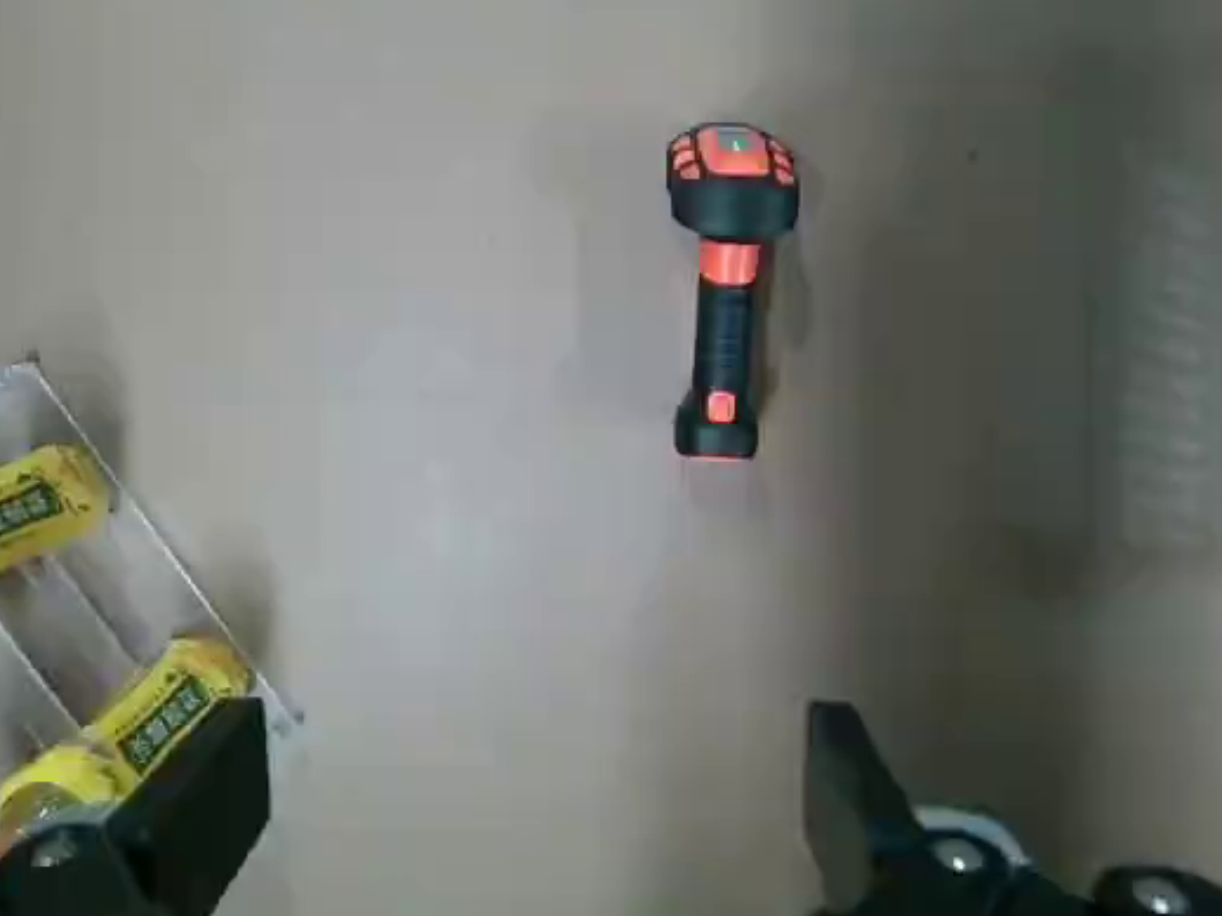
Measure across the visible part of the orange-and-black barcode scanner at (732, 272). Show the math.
Physical size ≈ 19.1 cm
Opposite edges: (732, 123), (732, 458)
Size in pixels = 458 - 123 = 335 px
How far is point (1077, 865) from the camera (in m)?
0.631
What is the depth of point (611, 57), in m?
0.552
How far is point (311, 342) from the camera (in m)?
0.592
